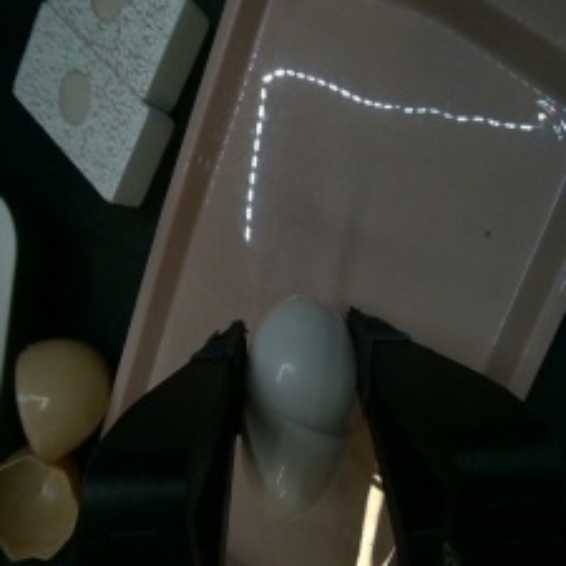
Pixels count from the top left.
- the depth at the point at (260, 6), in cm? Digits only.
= 16.1
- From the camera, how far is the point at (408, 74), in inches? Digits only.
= 5.8
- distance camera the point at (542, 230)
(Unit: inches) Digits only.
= 5.3
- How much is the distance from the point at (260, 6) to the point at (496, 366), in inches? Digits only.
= 5.4
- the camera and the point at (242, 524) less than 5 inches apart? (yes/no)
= no
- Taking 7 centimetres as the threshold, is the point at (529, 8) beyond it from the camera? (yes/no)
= yes
